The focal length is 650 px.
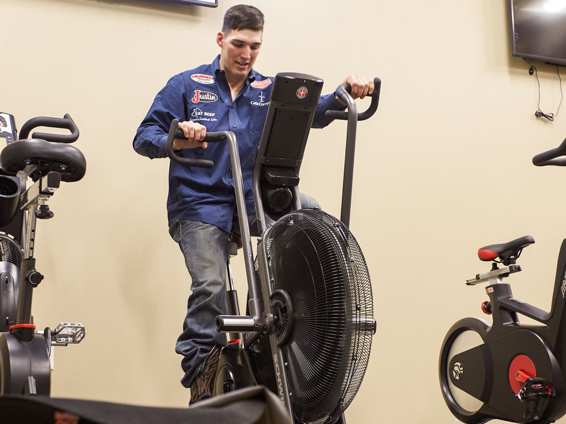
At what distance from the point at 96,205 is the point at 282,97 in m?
1.42

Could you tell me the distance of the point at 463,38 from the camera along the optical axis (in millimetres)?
3922

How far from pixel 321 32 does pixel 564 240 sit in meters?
1.69

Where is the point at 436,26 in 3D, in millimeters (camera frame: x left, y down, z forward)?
(-904, -1098, 3862)

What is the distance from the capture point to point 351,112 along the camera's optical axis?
2.02 m

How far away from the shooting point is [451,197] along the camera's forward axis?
12.4 ft

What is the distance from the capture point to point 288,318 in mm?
1836

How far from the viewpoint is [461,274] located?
3724 millimetres

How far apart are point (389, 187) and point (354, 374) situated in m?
2.09

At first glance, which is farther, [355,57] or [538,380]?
[355,57]

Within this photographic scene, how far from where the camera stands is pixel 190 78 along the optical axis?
8.64 ft

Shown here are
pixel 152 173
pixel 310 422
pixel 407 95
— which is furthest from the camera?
pixel 407 95

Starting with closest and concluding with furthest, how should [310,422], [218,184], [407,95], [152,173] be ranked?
[310,422]
[218,184]
[152,173]
[407,95]

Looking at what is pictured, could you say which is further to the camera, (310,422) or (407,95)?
(407,95)

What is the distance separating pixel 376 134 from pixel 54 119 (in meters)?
1.90

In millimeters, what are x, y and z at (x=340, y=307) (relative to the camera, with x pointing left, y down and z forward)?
(-151, 250, 1701)

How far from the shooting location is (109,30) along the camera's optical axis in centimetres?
316

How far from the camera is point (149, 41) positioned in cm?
323

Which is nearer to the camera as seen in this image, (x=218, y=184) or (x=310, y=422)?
(x=310, y=422)

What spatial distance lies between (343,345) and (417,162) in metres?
2.23

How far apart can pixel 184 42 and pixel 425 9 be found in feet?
4.92

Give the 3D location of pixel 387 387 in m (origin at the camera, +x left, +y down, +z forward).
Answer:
(-0.55, 0.93, 3.46)

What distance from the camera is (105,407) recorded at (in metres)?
0.49
